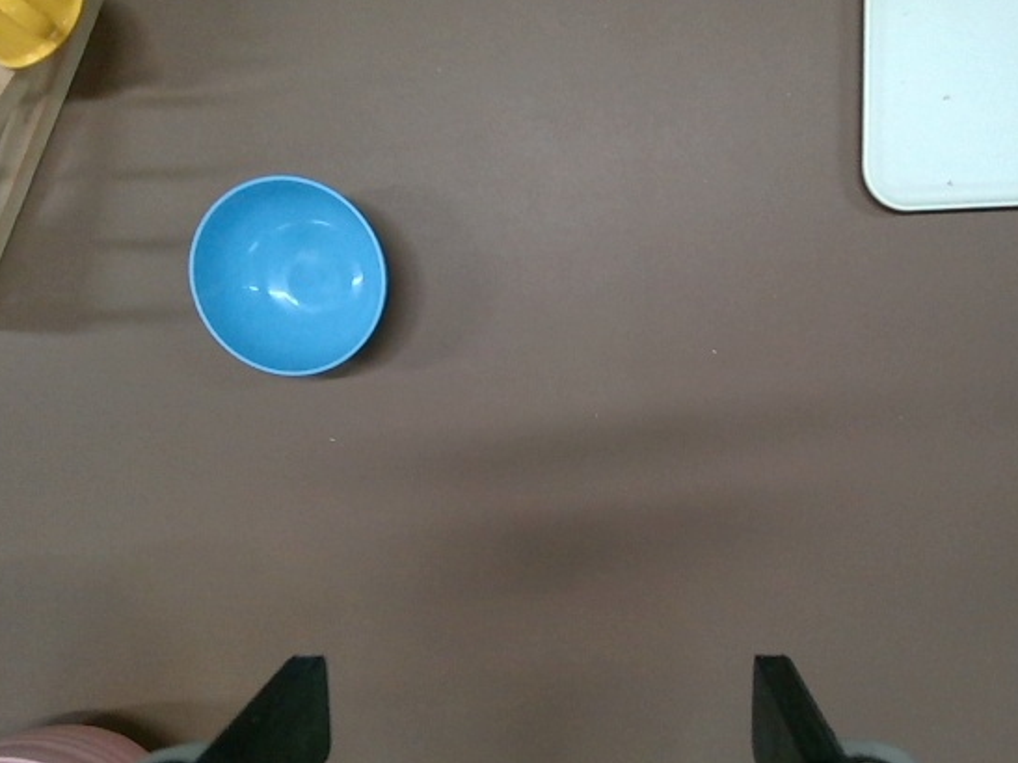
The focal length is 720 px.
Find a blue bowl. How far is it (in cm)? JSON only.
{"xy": [287, 261], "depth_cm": 52.4}
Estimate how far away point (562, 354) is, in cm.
54.6
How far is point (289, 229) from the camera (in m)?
0.515
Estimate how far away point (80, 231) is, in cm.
53.3
